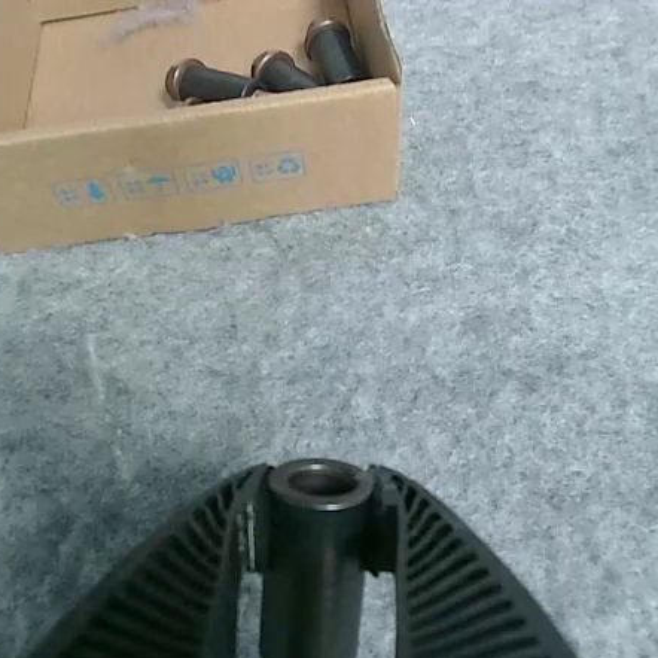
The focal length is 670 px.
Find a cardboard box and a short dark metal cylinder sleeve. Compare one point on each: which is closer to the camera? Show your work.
Cardboard box: pixel (57, 142), depth ~ 20.5 cm
Short dark metal cylinder sleeve: pixel (328, 43), depth ~ 26.6 cm
Comparison: 20.5 < 26.6
Closer: cardboard box
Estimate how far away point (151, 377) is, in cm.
21.1
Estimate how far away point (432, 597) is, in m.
0.092
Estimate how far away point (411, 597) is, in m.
0.093
